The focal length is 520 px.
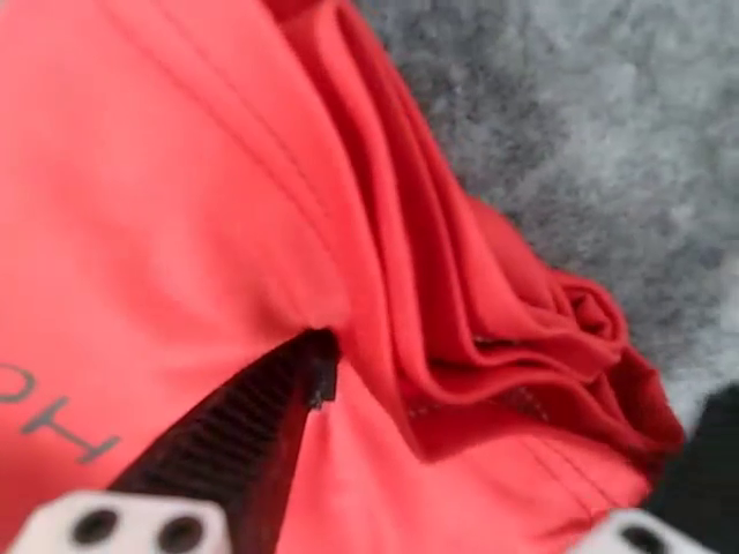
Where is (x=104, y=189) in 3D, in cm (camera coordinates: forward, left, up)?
(11.3, 5.5, 1.7)

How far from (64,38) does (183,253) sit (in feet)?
0.16

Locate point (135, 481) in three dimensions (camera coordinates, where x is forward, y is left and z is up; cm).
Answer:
(8.1, 3.5, -3.3)

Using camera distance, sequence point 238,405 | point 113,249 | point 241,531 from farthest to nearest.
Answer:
point 113,249 > point 238,405 > point 241,531

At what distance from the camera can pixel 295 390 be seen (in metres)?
0.11

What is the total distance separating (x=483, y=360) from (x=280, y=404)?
44mm

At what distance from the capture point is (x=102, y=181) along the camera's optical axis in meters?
0.11

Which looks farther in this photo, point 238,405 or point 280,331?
point 280,331

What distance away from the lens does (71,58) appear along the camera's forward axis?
101 millimetres

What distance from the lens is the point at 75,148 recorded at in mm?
109

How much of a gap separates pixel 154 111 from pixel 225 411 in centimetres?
6.1

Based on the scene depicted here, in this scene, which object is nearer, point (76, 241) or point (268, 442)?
point (268, 442)

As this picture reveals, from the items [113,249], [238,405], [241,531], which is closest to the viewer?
[241,531]

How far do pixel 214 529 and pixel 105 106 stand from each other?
3.24 inches

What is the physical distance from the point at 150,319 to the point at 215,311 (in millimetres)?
16

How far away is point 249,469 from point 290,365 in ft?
0.10

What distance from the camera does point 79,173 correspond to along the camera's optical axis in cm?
11.1

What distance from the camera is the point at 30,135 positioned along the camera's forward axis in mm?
106

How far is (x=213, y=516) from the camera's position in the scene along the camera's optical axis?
74 millimetres

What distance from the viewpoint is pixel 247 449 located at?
3.58 inches

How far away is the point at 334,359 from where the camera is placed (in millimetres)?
122

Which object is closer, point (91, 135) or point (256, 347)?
point (91, 135)

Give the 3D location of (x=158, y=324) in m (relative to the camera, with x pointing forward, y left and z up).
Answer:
(0.131, 0.051, -0.014)
